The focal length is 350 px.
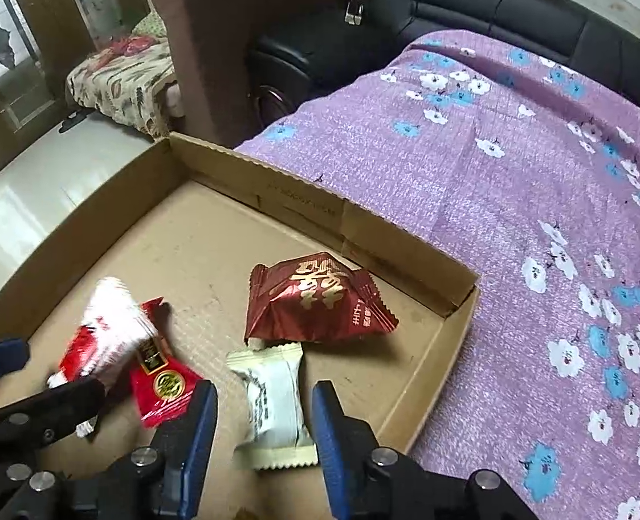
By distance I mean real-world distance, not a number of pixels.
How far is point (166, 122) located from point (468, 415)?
1.490 metres

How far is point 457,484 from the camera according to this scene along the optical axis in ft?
0.230

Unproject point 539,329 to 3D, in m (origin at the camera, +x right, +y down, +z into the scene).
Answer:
(0.127, 0.034, 0.169)

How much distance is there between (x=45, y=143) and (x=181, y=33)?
180.1 centimetres

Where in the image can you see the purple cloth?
[553, 170]

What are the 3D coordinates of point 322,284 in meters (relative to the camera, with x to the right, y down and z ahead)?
(0.001, 0.010, 0.146)

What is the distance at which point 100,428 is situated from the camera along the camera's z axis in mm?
129

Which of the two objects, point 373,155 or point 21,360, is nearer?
point 21,360

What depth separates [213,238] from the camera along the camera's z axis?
19.8cm

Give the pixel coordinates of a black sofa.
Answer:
(468, 11)

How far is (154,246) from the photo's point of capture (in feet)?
0.636

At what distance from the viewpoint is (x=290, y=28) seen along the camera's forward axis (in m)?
1.049

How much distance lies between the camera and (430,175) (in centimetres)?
23.4

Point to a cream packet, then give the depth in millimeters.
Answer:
[274, 404], 126 millimeters

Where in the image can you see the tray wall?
[444, 335]

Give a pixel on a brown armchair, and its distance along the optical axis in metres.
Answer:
[256, 27], 1.011 metres

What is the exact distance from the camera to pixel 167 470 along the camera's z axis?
0.065 m

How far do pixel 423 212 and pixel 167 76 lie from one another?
1.422 meters

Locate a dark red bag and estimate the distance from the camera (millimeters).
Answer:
(314, 301), 144 millimeters

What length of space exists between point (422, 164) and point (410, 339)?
0.134 m

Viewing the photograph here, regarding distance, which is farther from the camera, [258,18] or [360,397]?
[258,18]

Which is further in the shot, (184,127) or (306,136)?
(184,127)

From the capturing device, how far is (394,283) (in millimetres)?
180
